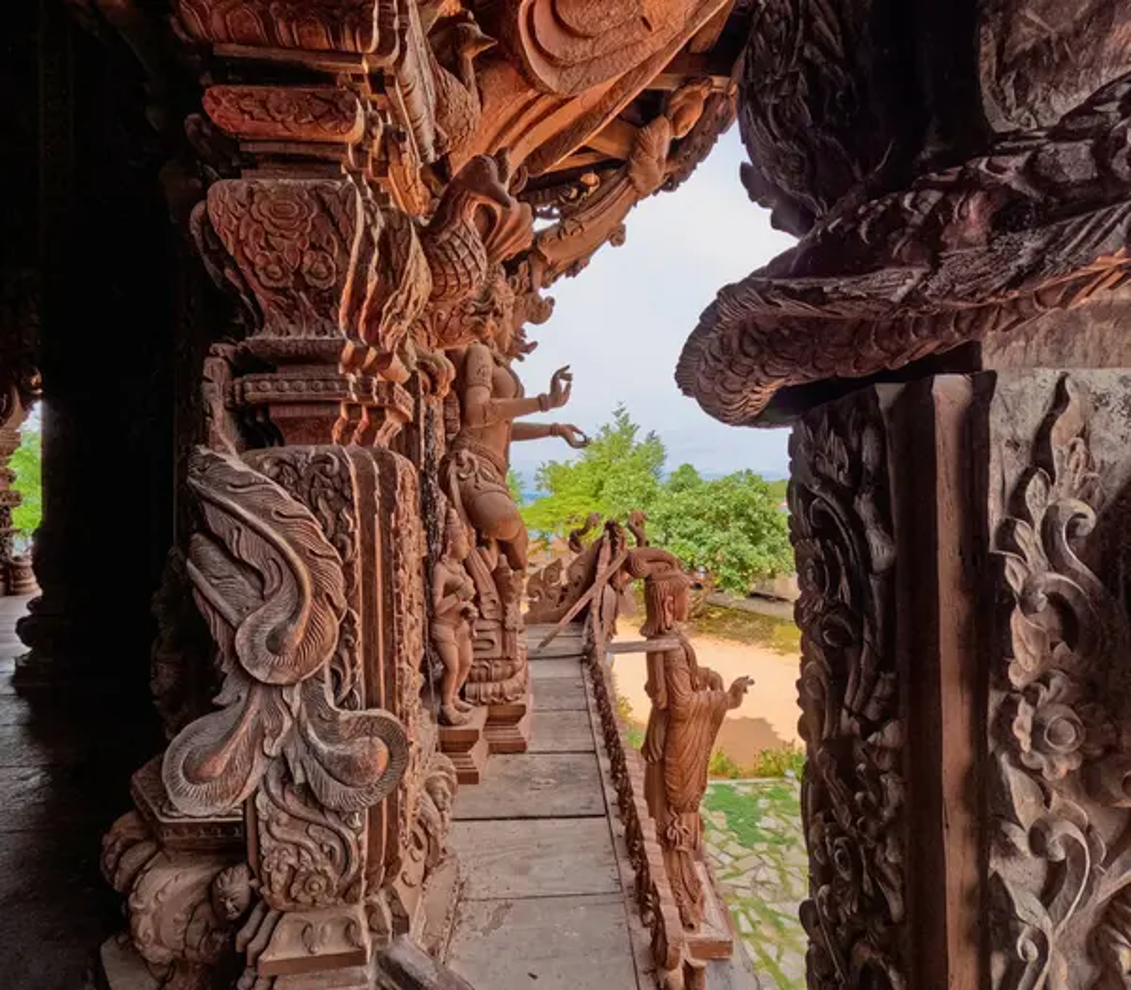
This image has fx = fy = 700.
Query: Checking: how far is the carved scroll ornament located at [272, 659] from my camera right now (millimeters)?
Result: around 1449 mm
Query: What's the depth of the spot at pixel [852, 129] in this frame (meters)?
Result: around 1.037 m
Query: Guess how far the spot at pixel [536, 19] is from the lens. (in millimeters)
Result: around 2110 mm
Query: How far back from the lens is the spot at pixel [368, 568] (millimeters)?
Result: around 1531 mm
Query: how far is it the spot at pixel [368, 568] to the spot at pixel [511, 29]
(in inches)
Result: around 67.0 in
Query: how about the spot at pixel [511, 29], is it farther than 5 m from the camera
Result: no
